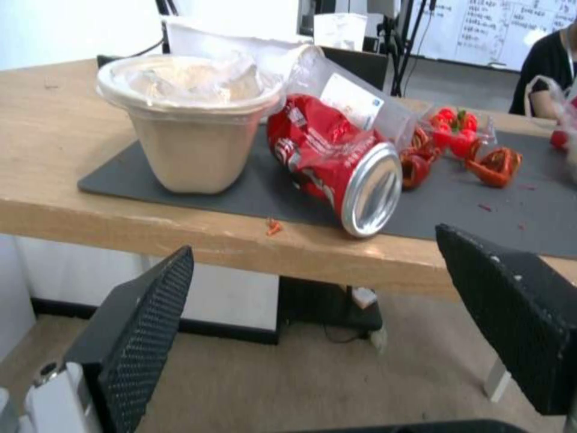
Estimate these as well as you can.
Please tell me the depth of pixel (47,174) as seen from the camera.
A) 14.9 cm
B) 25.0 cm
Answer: B) 25.0 cm
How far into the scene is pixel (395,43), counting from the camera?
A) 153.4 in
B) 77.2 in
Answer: B) 77.2 in
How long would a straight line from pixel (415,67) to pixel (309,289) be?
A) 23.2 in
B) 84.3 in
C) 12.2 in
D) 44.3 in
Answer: B) 84.3 in
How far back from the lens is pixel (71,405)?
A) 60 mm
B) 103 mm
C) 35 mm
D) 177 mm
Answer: A) 60 mm
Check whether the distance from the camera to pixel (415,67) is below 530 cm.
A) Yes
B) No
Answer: A) Yes
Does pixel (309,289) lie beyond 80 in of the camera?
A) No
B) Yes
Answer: A) No
